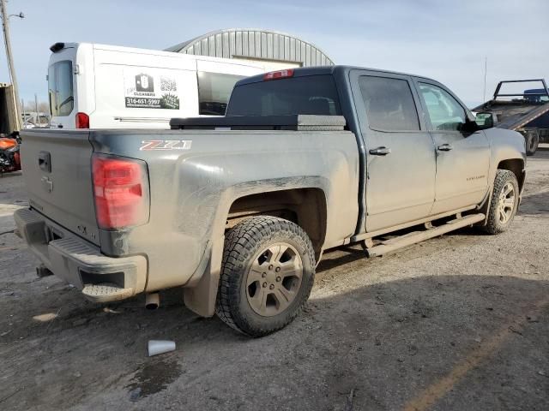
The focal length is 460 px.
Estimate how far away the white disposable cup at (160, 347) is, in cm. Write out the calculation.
Endpoints: (147, 348), (175, 348)
Actual span: about 18.3 cm
Apparent span = 175 - 147 = 28 px
Depth = focal length * actual span / apparent span = 460 * 18.3 / 28 = 300.6 cm
